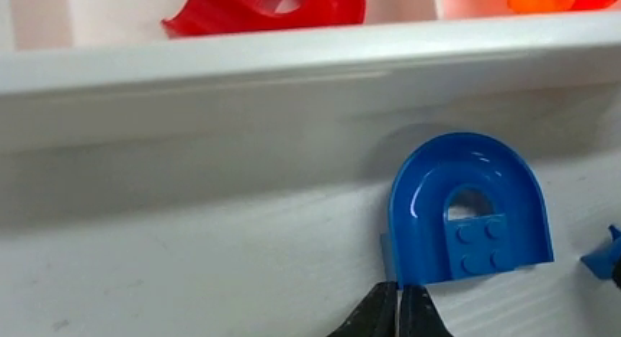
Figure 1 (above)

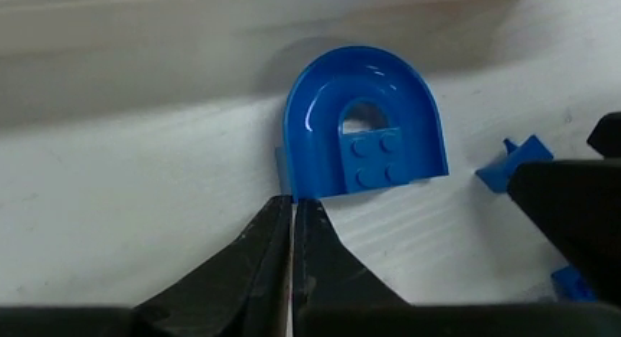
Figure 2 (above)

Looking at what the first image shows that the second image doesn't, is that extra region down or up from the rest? Up.
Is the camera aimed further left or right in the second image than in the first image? Right.
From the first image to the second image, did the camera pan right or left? Right.
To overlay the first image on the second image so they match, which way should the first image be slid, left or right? Left.
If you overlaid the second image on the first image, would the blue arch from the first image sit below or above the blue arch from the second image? Below.
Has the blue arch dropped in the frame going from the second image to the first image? Yes.
